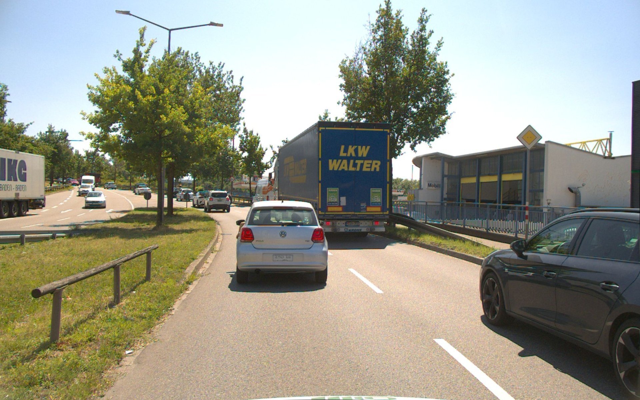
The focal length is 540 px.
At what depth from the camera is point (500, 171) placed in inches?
1656

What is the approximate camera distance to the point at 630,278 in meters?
4.35

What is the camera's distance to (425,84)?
77.7 feet

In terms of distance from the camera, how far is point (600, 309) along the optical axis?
182 inches

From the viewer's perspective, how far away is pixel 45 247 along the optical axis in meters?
14.6

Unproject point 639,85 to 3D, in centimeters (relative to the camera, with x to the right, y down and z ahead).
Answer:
(1409, -477, 2415)

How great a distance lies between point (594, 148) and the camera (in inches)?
1541

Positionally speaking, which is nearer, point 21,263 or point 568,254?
point 568,254

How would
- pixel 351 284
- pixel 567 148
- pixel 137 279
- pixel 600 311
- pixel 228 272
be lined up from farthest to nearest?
pixel 567 148
pixel 228 272
pixel 351 284
pixel 137 279
pixel 600 311

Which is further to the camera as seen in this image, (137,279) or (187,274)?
(187,274)

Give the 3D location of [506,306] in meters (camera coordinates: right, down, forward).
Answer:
(2.17, 1.25, 6.43)

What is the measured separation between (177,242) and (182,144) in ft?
23.6

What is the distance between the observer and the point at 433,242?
1663 centimetres

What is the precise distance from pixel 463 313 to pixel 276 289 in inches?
129

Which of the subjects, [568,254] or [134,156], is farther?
[134,156]

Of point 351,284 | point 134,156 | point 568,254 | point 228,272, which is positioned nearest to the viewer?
point 568,254

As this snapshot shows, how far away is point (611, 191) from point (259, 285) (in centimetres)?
3573

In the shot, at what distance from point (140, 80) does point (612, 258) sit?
20.8 metres

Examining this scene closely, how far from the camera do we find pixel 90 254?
13206 millimetres

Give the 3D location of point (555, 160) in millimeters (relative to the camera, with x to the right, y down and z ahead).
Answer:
(15686, -2370, 36732)

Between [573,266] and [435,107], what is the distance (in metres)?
20.8

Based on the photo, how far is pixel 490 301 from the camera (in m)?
6.88

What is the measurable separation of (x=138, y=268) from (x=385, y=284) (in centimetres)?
491
